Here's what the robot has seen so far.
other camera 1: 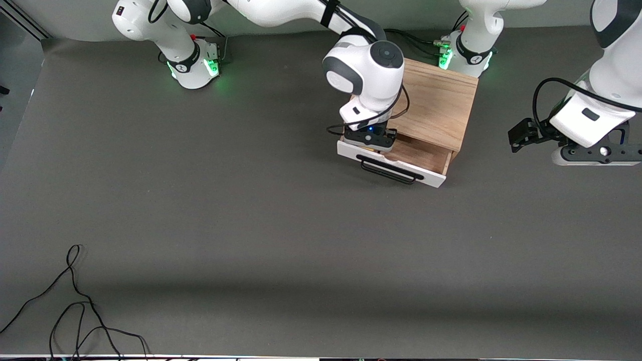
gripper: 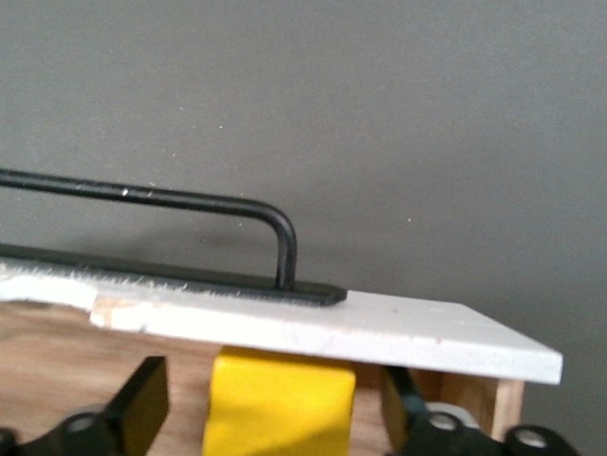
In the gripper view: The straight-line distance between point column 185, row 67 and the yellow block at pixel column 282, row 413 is 253 millimetres.
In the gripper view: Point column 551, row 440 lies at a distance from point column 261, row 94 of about 270 millimetres.
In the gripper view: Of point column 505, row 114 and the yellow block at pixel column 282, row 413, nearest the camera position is the yellow block at pixel column 282, row 413.
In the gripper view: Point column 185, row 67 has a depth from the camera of 308 millimetres.
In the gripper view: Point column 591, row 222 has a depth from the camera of 323 millimetres.
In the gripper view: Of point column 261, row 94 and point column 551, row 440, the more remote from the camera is point column 261, row 94.
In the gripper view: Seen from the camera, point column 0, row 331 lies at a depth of 186 millimetres.
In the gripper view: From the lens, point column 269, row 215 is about 160 millimetres away.
